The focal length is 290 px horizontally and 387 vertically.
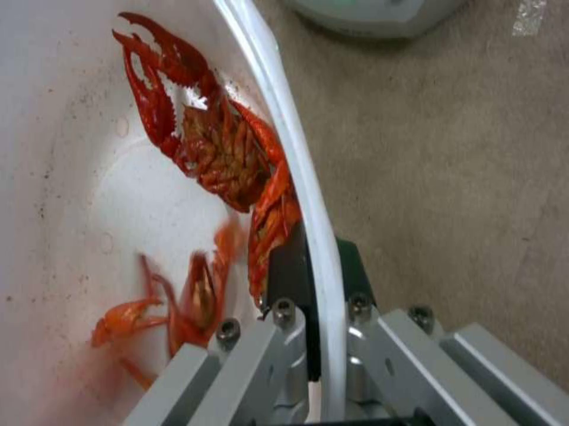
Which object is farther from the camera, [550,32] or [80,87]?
[550,32]

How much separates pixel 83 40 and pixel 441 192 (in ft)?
2.288

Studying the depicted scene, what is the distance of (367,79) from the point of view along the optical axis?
0.706 metres

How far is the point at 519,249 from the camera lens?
622 millimetres

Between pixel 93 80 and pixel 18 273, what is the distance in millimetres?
103

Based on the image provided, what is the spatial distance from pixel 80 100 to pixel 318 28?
2.207ft

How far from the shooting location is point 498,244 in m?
0.635

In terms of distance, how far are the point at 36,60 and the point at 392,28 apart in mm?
594

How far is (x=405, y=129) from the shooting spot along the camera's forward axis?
0.685 metres

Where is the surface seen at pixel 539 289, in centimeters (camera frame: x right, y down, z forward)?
(54.8, 12.4, 61.6)

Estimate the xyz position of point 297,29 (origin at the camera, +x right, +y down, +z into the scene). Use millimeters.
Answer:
(35, -363, 757)

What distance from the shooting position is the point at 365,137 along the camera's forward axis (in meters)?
0.717

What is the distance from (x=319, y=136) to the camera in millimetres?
755

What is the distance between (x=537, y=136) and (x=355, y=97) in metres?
0.384

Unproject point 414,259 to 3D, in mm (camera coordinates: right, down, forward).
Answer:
(316, 85, 700)

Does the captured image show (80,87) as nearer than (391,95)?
Yes

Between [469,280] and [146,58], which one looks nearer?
[146,58]

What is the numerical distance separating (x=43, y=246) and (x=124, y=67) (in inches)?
4.16

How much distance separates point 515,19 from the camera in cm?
59.7

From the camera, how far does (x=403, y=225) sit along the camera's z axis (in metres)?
0.703

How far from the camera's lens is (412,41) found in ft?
2.182
